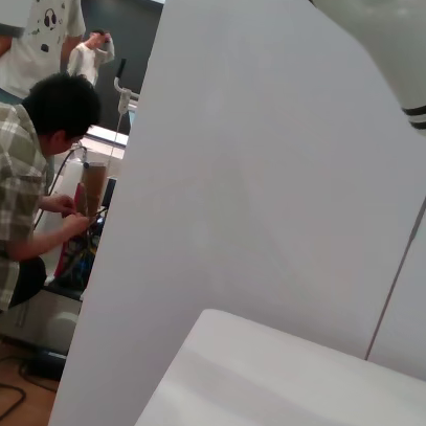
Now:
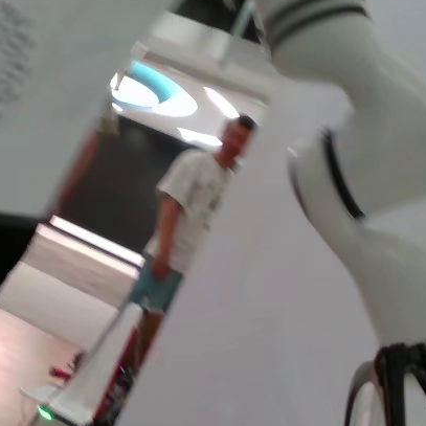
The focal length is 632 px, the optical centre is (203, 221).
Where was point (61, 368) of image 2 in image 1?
hidden
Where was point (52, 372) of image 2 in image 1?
hidden
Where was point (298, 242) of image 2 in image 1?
[247, 64]
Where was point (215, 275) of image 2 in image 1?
[168, 110]
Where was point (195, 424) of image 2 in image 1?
[168, 251]
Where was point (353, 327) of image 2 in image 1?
[306, 140]
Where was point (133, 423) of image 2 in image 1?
[110, 260]
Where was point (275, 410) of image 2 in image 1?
[242, 227]
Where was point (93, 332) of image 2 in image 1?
hidden
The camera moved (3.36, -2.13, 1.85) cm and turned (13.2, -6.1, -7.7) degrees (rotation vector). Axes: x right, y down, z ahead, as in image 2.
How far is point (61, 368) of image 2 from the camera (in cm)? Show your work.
Match in image 1: hidden, so can't triangulate
Depth ≈ 325.8 cm
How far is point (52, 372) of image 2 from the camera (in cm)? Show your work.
Match in image 1: hidden, so can't triangulate
Depth ≈ 318.4 cm
